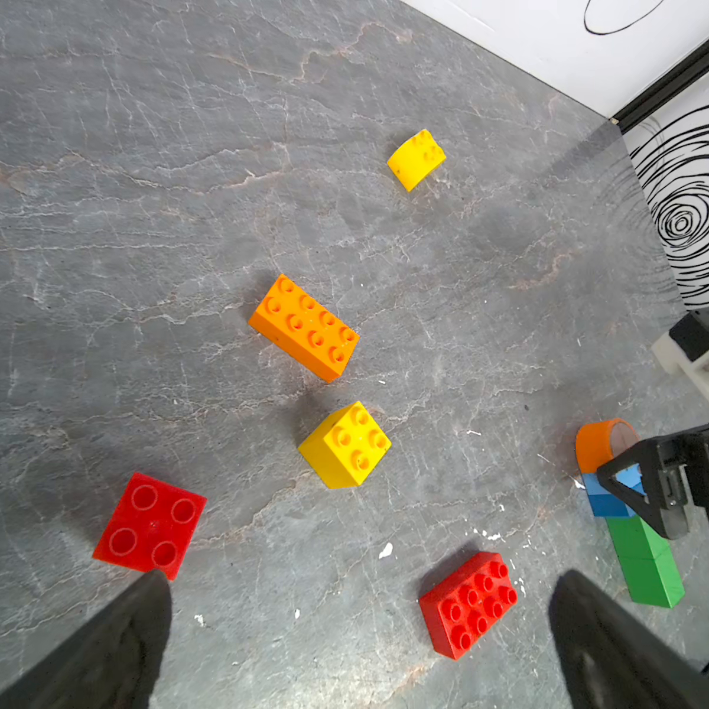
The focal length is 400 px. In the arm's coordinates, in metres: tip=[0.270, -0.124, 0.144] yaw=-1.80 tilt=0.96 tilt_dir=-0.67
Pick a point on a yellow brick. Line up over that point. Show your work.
Yellow brick: pixel (346, 446)
Spot straight below the gripper: (228, 551)
Gap right in the picture ≈ 0.045 m
Gap up in the picture ≈ 0.048 m
Picture right, in the arm's axes = (cos(yaw), sin(yaw)) = (cos(-1.80), sin(-1.80)) = (-0.227, -0.974)
Picture up, in the arm's axes = (-sin(yaw), cos(yaw)) = (0.974, -0.227)
Move = gap right · picture right + gap up · picture up = 0.045 · (-0.227, -0.974) + 0.048 · (0.974, -0.227) = (0.037, -0.055) m
New position = tip + move = (0.270, -0.124) + (0.037, -0.055) = (0.307, -0.179) m
Length of the move = √(0.037² + (-0.055)²) = 0.066 m
Lined up before moving (within 0.02 m)? 0.066 ≥ 0.02, so no
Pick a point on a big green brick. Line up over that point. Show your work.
Big green brick: pixel (637, 542)
Spot straight below the gripper: (228, 551)
Gap right in the picture ≈ 0.353 m
Gap up in the picture ≈ -0.004 m
Picture right, in the arm's axes = (cos(yaw), sin(yaw)) = (cos(-1.80), sin(-1.80)) = (-0.227, -0.974)
Picture up, in the arm's axes = (-sin(yaw), cos(yaw)) = (0.974, -0.227)
Move = gap right · picture right + gap up · picture up = 0.353 · (-0.227, -0.974) + (-0.004) · (0.974, -0.227) = (-0.084, -0.343) m
New position = tip + move = (0.270, -0.124) + (-0.084, -0.343) = (0.186, -0.467) m
Length of the move = √((-0.084)² + (-0.343)²) = 0.353 m
Lined up before moving (within 0.02 m)? 0.353 ≥ 0.02, so no
